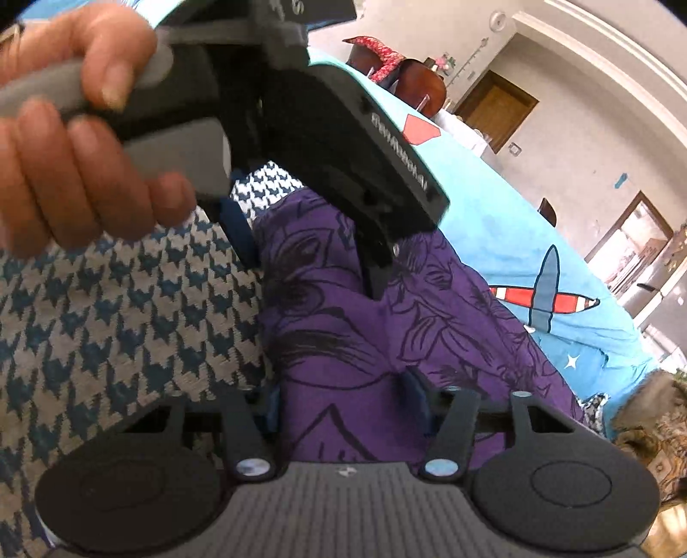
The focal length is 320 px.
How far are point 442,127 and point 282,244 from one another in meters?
1.897

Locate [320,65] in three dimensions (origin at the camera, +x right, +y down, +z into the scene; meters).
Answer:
(-0.009, -0.084, 0.094)

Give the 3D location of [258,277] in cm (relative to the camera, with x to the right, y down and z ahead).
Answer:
(-6.3, -1.5, 22.6)

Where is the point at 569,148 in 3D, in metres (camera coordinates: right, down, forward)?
(2.749, -1.837, 2.908)

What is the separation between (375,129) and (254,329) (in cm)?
13.3

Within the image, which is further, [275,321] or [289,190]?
[289,190]

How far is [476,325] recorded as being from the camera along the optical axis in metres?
0.237

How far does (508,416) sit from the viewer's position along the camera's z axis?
76 millimetres

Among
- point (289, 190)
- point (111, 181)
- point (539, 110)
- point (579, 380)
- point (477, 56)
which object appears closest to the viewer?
point (111, 181)

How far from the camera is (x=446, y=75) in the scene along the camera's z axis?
2344 mm

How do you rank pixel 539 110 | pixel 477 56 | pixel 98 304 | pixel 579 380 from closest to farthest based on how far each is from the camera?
pixel 98 304
pixel 579 380
pixel 477 56
pixel 539 110

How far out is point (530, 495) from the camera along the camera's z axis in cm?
4.3

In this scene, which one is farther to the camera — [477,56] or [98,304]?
[477,56]

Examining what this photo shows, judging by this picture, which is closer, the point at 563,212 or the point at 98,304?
the point at 98,304

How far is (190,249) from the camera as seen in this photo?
20.5 cm

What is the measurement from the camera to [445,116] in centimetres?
165.0

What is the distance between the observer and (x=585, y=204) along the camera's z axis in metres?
2.921

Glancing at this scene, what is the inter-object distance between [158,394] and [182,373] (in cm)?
1.8

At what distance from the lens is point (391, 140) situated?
10.8cm

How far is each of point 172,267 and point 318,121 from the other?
0.445 ft

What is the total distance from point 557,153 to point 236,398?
4346 millimetres

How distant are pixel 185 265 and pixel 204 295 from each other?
2.7 centimetres

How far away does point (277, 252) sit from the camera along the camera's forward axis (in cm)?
19.0
